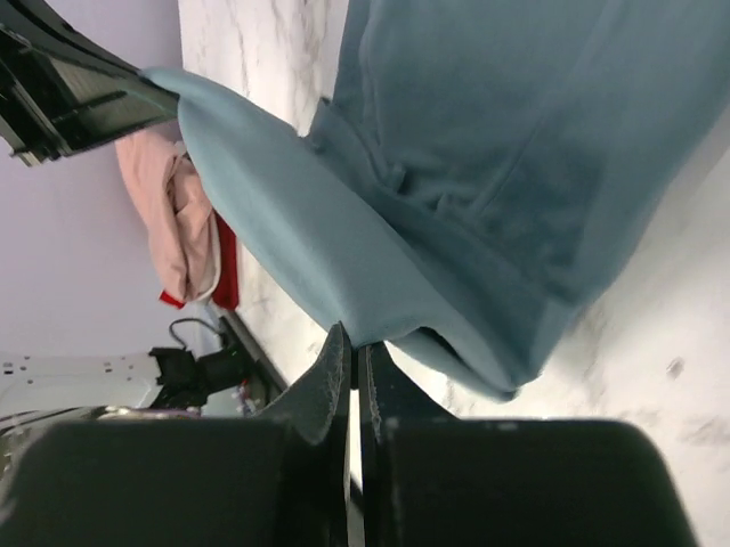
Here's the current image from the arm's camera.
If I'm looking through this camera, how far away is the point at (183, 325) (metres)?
It's 0.972 m away.

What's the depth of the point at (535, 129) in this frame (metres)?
0.221 m.

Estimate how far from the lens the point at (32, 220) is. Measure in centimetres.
Estimated at 72.4 cm.

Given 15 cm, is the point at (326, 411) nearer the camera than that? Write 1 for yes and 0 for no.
1

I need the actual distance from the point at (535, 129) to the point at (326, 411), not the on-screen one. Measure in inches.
I'd say 7.7 in.

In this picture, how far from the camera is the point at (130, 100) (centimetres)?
Somewhere near 28.2 cm.

